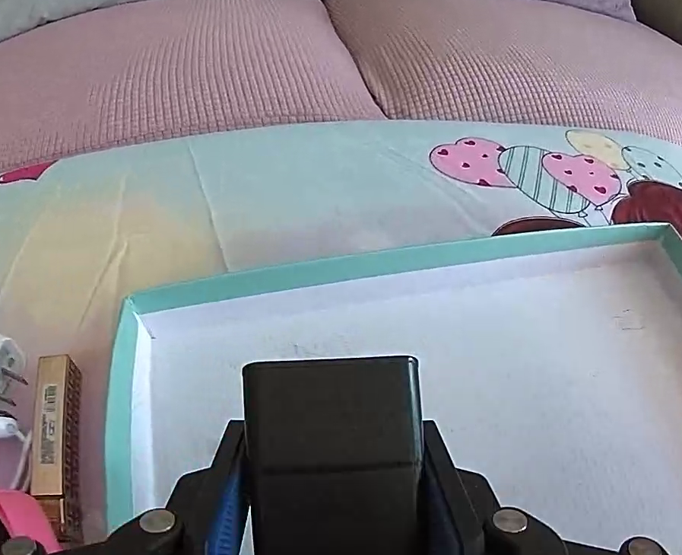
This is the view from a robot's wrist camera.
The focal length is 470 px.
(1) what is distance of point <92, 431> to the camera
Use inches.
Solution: Roughly 6.8 in.
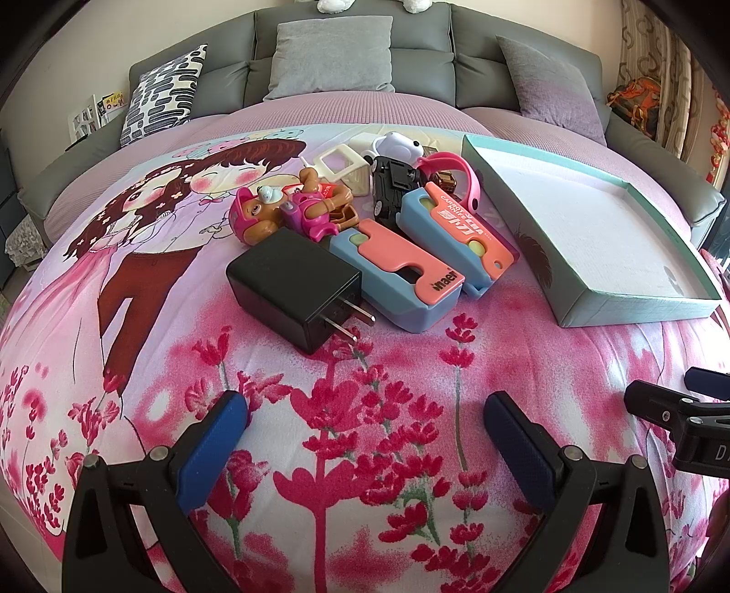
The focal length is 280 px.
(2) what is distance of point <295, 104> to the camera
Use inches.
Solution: Roughly 20.9 in.
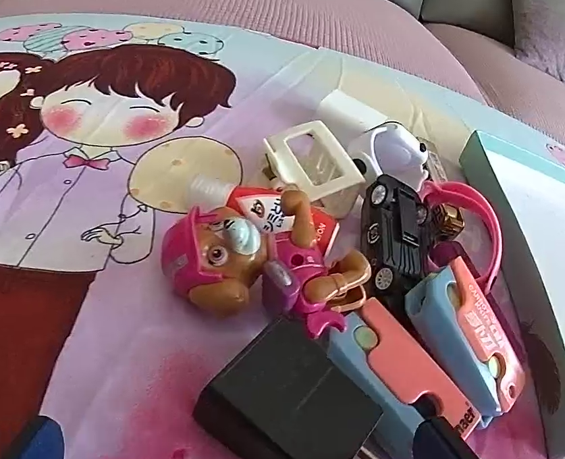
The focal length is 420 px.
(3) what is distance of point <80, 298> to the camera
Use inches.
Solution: Roughly 6.0 in.
